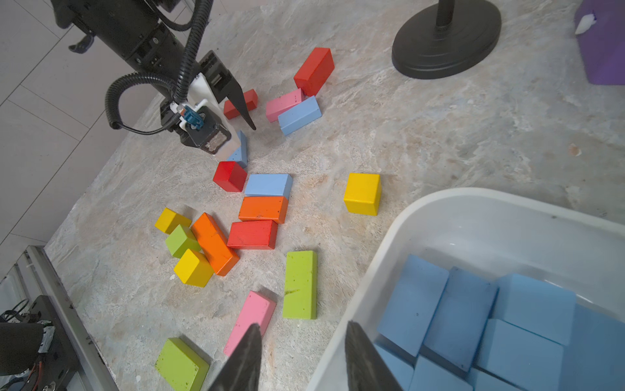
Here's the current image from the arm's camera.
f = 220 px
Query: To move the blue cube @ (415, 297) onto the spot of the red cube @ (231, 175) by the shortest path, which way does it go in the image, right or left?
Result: left
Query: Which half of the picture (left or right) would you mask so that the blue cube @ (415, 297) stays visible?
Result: left
